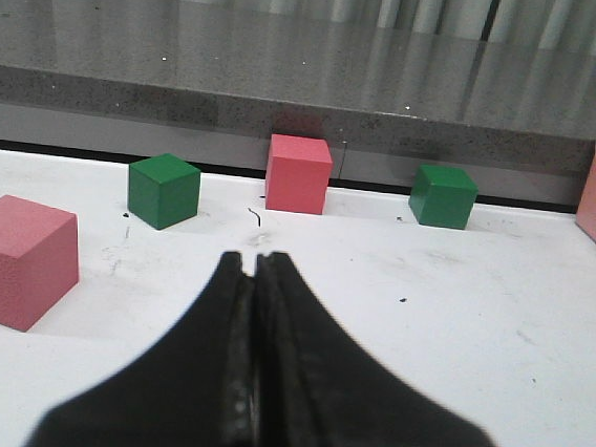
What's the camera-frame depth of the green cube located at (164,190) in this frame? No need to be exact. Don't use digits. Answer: Eighteen inches.
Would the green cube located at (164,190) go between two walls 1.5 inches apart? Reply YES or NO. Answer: NO.
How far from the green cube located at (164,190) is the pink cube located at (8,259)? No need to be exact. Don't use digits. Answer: Six inches.
